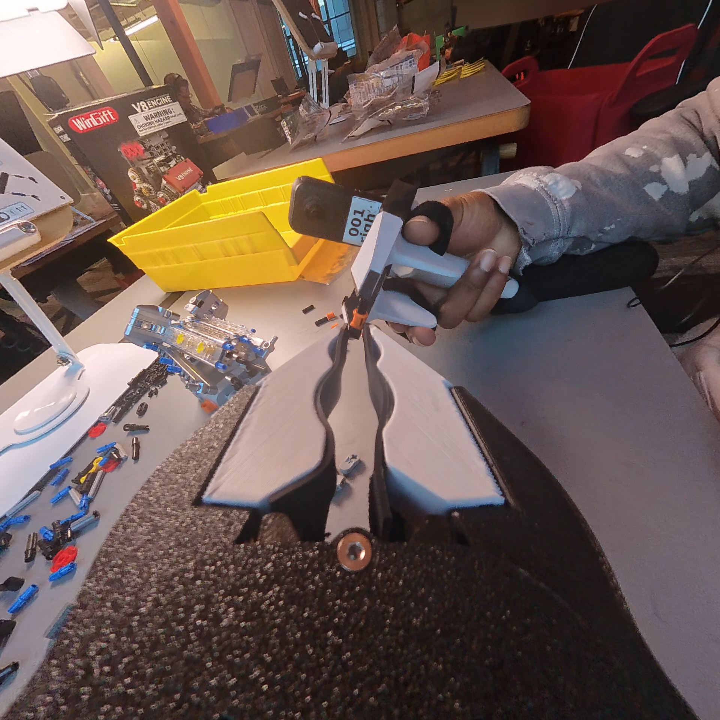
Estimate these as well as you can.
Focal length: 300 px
In camera coordinates, the yellow bin at <218, 241> has a depth of 399 millimeters.
The distance from the camera to the blue-and-grey brick model at <202, 347> is 243 millimeters.
From where the picture was taken, the pale grey counter at <545, 428> is about 199 millimeters away.
The spot at <442, 357> lies at roughly 265 millimeters from the camera.
The distance from the camera to the spot at <597, 231> comes out to 263 millimeters.
